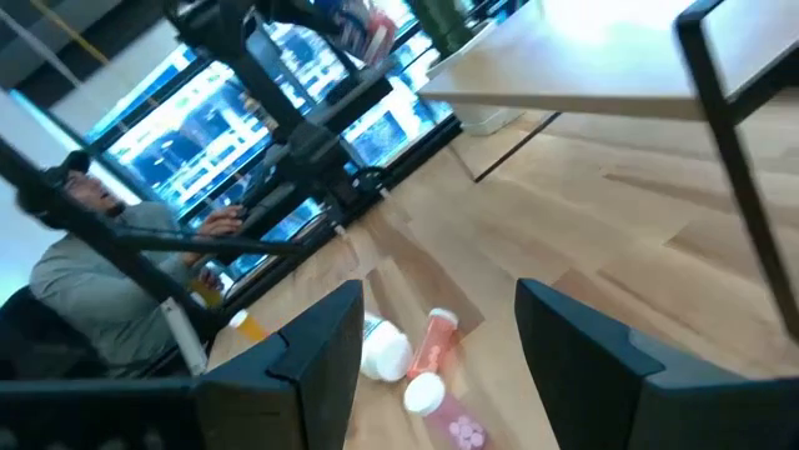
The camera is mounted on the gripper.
> Of the statements the small pink bottle @ column 431, row 404 is nearer or the pink vial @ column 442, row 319 is nearer, regarding closeness to the lens, which one is an error?
(1) the pink vial is nearer
(2) the small pink bottle is nearer
1
> Ranked by vertical place in the image, with rank 1 nearest the top edge, which of the pink vial or the small pink bottle @ column 431, row 404 has the lower-numbered rank?
(1) the small pink bottle
(2) the pink vial
2
